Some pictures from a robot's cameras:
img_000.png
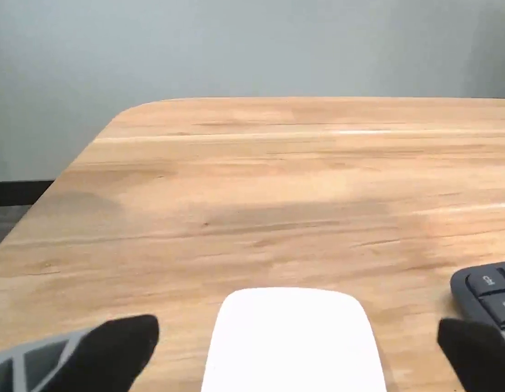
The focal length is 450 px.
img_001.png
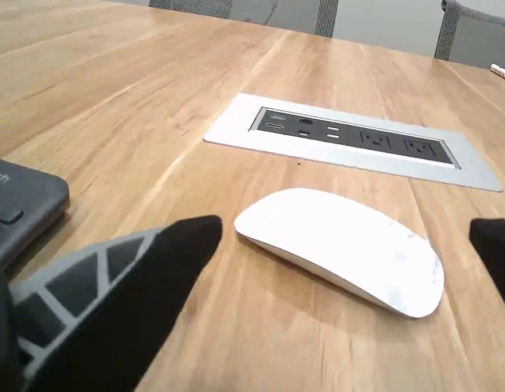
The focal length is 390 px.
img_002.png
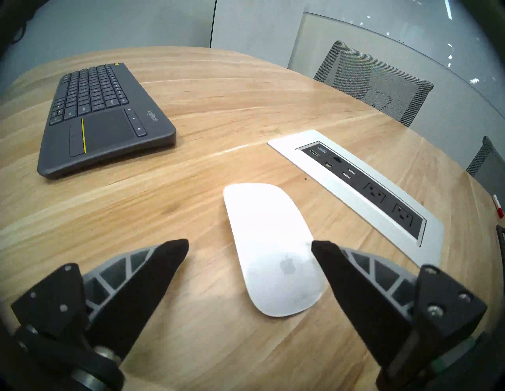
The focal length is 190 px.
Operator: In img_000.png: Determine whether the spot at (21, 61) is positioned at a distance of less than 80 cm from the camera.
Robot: no
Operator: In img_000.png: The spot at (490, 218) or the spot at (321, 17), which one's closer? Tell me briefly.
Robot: That's the spot at (490, 218).
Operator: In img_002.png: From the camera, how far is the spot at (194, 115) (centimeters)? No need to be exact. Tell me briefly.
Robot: It's roughly 27 cm from the lens.
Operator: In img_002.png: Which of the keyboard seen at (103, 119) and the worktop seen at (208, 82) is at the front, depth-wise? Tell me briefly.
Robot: The closer one is the keyboard.
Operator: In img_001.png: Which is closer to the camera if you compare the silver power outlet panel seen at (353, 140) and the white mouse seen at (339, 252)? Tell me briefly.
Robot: The white mouse.
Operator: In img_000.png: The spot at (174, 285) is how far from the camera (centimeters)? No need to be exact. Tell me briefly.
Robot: Roughly 21 cm.
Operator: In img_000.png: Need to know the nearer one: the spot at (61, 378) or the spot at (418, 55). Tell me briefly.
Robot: It's the spot at (61, 378).
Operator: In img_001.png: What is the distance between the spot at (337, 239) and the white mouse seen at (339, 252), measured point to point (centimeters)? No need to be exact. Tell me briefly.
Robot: Close to 1 cm.
